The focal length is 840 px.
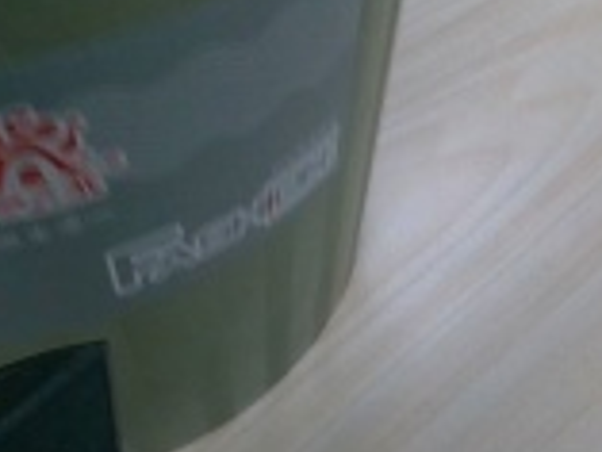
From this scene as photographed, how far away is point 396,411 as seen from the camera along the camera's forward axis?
204mm

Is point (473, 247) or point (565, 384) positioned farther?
point (473, 247)

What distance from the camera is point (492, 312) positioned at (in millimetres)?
221

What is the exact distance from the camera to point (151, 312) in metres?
0.152

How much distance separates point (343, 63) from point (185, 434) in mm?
100

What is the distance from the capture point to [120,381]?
165 millimetres

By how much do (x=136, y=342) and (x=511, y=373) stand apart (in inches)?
3.95

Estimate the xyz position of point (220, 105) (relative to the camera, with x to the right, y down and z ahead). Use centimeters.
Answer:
(-1.1, -1.7, 12.4)

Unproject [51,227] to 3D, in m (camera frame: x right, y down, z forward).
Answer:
(-0.034, 0.001, 0.127)

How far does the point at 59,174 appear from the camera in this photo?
120 mm

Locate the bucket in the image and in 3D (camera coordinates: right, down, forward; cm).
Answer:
(24, 101), at (-3.2, -1.4, 10.9)

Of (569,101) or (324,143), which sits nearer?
(324,143)

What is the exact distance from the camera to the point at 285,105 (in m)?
0.133

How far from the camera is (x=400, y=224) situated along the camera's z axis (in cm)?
24.2

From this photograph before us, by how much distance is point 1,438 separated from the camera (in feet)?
0.229

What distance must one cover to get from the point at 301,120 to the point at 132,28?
0.038m

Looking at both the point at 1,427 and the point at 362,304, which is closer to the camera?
the point at 1,427
